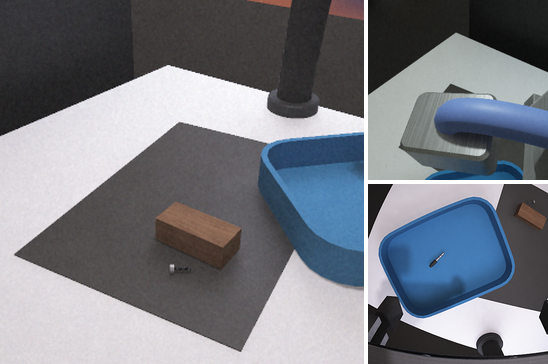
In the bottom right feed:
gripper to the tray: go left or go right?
left

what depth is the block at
37.4 cm

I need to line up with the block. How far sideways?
15.7 cm to the right

